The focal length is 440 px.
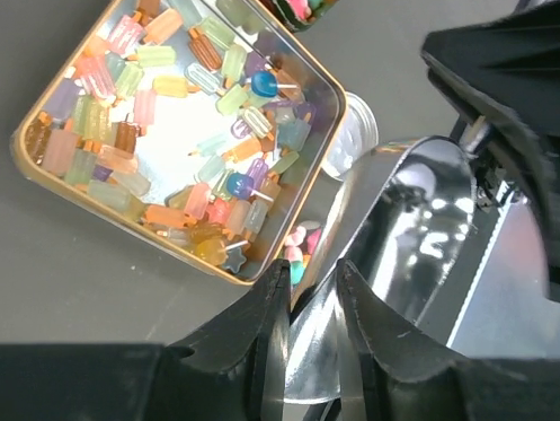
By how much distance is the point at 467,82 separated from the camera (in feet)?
0.544

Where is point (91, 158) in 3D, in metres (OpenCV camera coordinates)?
(-0.126, -0.035, 0.303)

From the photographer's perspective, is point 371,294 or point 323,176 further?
point 323,176

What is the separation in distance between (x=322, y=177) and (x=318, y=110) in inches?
2.70

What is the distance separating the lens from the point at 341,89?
365mm

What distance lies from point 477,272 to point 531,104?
1.577 feet

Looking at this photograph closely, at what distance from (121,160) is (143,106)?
43 mm

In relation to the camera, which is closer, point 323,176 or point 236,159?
point 236,159

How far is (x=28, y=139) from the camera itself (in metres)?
0.281

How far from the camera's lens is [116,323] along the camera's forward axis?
32.7 centimetres

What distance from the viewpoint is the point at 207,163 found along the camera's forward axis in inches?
13.97

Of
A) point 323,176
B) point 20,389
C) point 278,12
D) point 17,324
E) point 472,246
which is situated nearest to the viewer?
point 20,389

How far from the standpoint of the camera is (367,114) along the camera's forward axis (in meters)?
0.453

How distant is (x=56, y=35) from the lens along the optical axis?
0.985 ft

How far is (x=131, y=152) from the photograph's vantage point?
1.050ft

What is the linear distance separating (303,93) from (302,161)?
0.065 metres

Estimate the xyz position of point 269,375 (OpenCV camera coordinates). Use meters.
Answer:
(-0.002, 0.029, 0.077)

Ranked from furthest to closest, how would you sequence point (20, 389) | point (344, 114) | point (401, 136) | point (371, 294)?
point (401, 136) → point (344, 114) → point (371, 294) → point (20, 389)

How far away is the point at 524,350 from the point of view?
2.140 feet

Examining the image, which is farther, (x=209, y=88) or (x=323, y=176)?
(x=323, y=176)

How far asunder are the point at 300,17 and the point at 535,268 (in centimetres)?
55.6

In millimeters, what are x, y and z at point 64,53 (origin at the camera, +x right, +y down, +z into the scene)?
(-144, -105, 303)

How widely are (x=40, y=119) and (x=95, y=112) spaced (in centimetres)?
3.4
